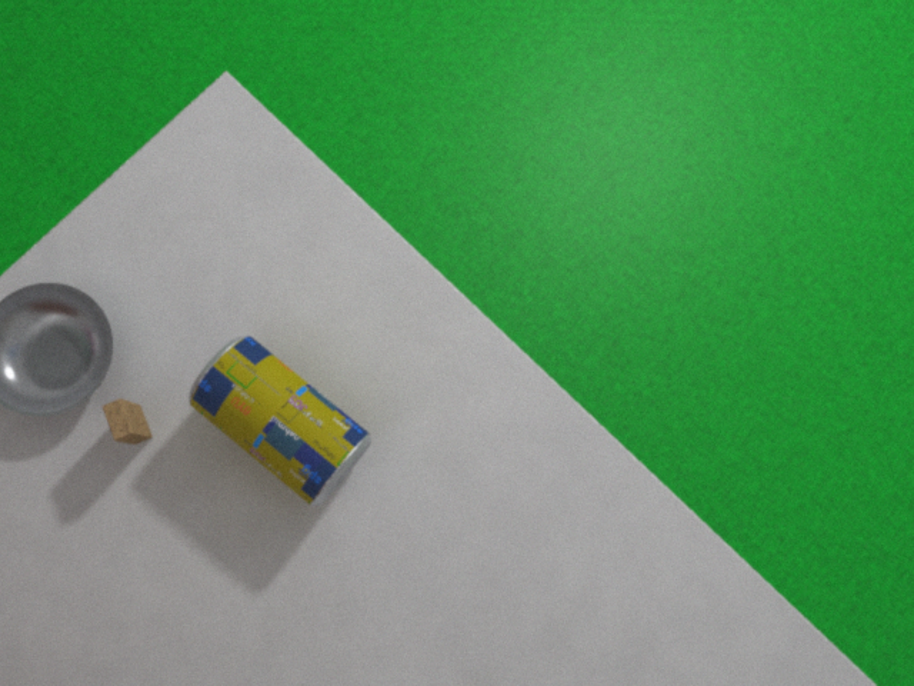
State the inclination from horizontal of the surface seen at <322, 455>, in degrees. 0°.
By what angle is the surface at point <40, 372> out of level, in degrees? 0°.
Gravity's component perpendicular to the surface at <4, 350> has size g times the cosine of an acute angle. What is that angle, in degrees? 41°.
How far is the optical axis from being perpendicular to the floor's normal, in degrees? 79°.
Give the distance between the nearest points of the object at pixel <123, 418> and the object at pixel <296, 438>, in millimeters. 41 mm.
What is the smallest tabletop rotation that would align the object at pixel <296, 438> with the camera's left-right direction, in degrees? 38°.
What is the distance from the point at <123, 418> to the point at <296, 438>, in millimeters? 125 mm.
